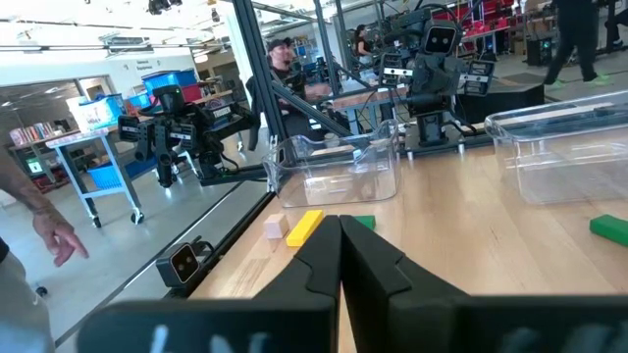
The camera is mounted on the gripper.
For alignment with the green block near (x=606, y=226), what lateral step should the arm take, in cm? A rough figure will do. Right: 30 centimeters
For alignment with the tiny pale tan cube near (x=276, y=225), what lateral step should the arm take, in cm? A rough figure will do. Left: 7 centimeters
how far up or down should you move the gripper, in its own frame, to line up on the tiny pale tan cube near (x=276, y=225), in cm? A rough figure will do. Down: 20 centimeters
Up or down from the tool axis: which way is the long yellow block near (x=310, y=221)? Down
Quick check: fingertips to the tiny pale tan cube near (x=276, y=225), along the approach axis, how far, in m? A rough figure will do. ~0.34 meters
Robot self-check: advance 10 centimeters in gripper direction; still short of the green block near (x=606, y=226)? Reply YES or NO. YES
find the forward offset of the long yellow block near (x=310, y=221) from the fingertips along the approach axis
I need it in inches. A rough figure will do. ~14 inches
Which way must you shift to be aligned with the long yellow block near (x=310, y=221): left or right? Left
